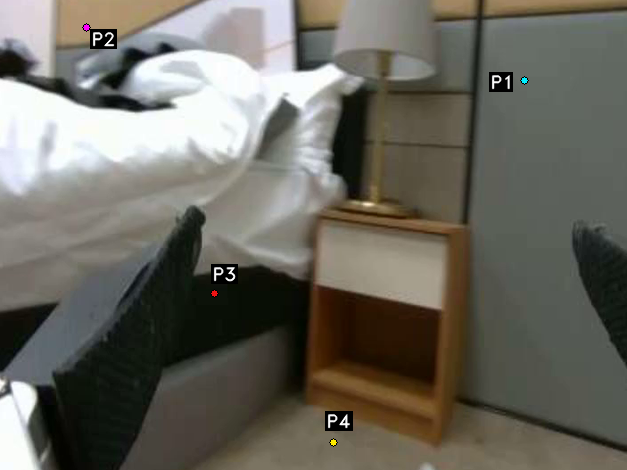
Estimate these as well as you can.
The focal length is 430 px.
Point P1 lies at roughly 118.6 centimetres from the camera.
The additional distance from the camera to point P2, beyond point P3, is 117.1 centimetres.
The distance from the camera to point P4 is 104.2 centimetres.
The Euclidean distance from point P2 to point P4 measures 188.5 centimetres.
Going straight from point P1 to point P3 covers 94.3 centimetres.
